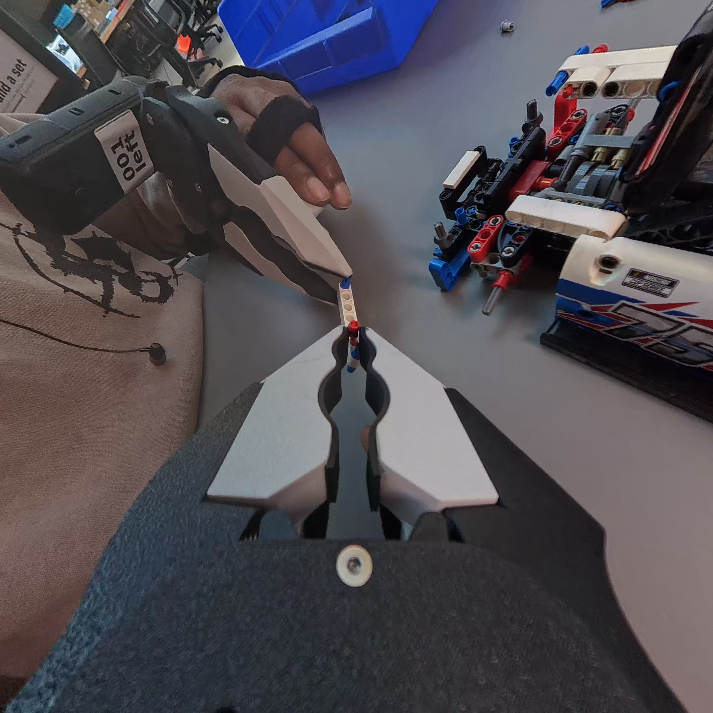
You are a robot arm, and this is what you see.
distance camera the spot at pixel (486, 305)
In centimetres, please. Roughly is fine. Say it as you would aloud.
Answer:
fifteen centimetres
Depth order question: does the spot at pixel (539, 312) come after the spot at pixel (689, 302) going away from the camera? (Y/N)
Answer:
Y
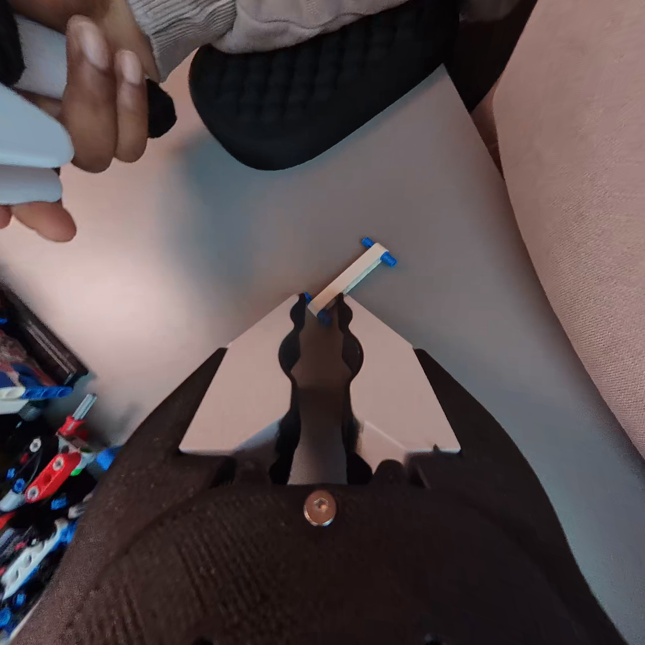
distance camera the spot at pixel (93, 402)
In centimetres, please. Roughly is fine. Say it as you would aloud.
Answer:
fifteen centimetres
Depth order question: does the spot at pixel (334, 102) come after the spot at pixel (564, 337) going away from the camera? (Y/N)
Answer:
Y
